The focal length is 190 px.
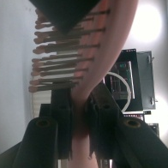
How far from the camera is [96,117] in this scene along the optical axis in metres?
0.078

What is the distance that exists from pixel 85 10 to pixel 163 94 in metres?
4.284

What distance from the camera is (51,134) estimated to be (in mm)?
64

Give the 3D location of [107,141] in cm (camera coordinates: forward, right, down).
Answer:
(7.9, 1.0, 2.4)

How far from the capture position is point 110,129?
7.7cm

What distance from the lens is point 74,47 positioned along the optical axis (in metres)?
0.076

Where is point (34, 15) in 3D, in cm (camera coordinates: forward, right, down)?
(31.1, -8.5, -11.8)

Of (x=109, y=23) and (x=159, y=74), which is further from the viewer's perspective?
(x=159, y=74)

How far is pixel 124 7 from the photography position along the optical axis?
0.063 meters

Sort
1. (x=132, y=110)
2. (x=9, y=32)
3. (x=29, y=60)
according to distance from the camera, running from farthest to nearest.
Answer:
(x=132, y=110)
(x=29, y=60)
(x=9, y=32)

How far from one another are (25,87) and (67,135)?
19.0 cm

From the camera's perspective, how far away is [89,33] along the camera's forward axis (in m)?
0.071

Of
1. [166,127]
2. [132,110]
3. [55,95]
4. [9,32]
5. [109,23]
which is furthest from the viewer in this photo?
[166,127]

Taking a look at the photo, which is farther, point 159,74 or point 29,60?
point 159,74

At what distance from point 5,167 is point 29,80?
0.229m

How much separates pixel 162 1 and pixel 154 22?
47.4 centimetres

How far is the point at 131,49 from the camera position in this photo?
188.6 centimetres

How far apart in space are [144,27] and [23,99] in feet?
14.195

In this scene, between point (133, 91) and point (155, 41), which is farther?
point (155, 41)

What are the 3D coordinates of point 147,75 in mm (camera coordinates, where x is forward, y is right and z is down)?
(4045, 1285, -171)

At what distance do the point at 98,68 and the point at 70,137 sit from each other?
0.032 m

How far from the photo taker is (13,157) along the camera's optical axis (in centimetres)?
5.8

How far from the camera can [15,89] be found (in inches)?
8.88
